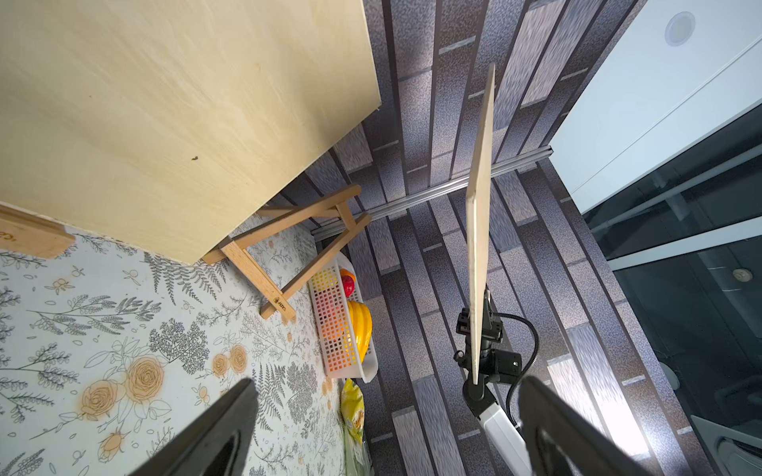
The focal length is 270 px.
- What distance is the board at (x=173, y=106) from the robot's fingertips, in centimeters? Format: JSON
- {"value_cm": 23.2}
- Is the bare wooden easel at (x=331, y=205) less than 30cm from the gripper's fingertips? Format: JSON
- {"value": false}
